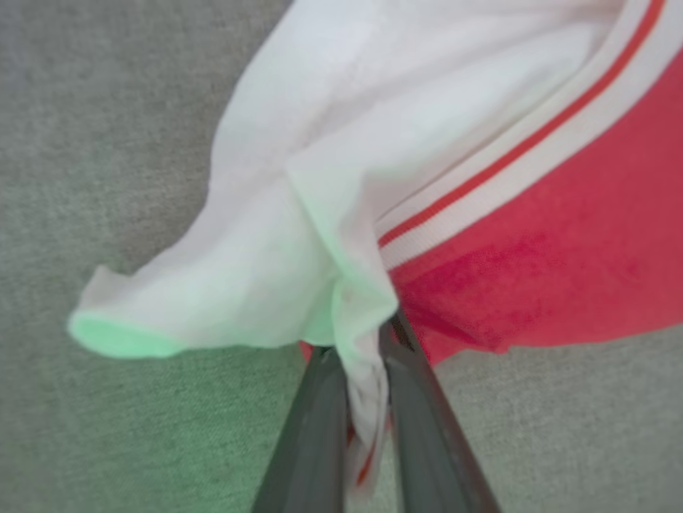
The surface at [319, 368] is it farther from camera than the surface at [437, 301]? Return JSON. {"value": false}
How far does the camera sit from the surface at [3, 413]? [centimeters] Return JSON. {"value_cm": 9.9}
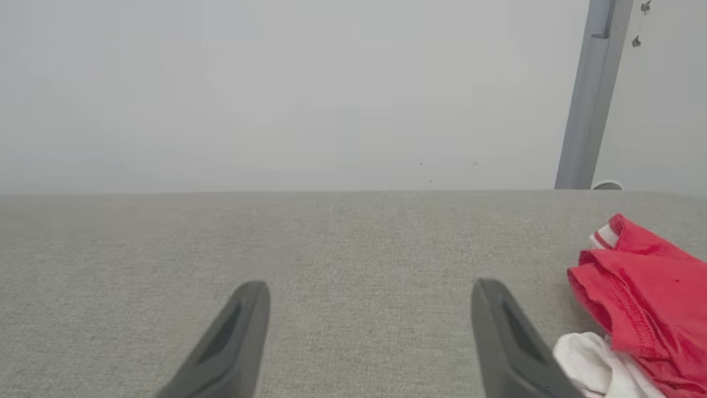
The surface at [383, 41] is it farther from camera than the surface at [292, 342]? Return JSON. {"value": true}
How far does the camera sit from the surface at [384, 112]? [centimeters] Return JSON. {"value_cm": 61.5}
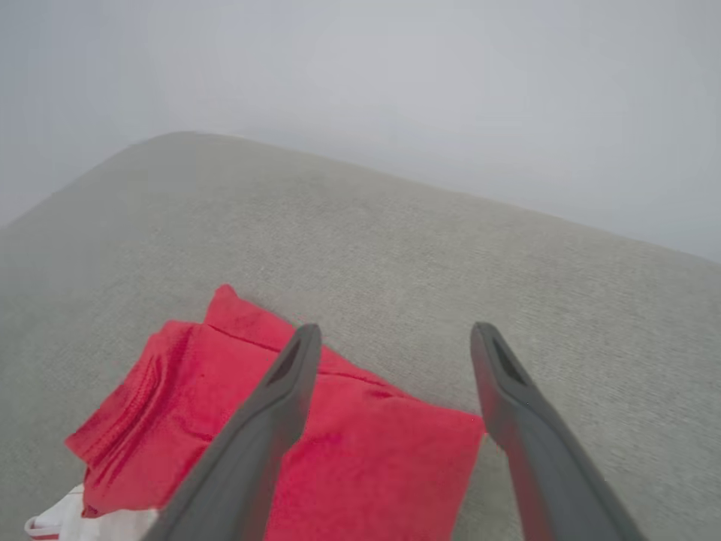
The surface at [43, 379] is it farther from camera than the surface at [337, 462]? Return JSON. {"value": true}
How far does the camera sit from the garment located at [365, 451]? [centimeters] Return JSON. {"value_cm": 18.9}
